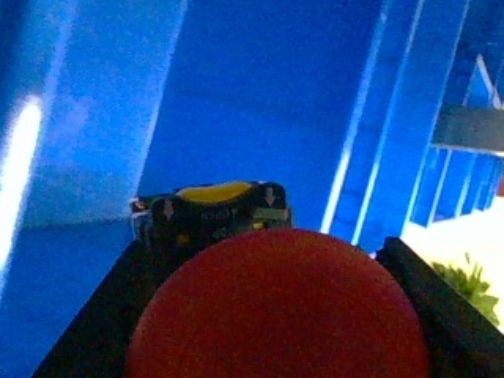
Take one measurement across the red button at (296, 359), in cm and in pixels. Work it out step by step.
Real size ≈ 3.5 cm
Edges: (128, 359), (427, 359)
Size in the image = 427 - 128 = 299 px
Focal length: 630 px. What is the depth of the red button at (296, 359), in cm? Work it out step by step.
Distance from the camera = focal length * real size / size in the image = 630 * 3.5 / 299 = 7.4 cm
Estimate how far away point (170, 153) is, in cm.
54.6
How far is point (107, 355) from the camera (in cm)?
7.1
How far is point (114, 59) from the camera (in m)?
0.483
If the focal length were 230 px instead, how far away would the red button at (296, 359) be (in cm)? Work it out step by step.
Distance from the camera = focal length * real size / size in the image = 230 * 3.5 / 299 = 2.7 cm
